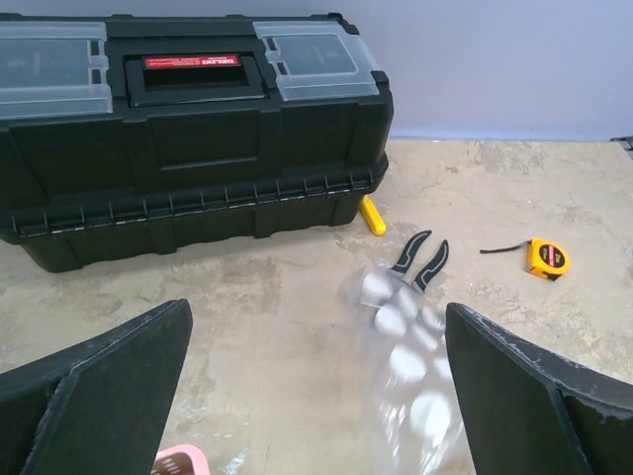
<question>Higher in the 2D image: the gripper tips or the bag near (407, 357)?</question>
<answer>In the 2D image, the gripper tips appear higher than the bag near (407, 357).</answer>
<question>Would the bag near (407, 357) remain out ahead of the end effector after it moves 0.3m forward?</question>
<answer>No</answer>
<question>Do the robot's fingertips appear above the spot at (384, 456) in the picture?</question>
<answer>Yes.</answer>
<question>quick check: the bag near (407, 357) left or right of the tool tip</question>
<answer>Right, as far as I can tell.</answer>
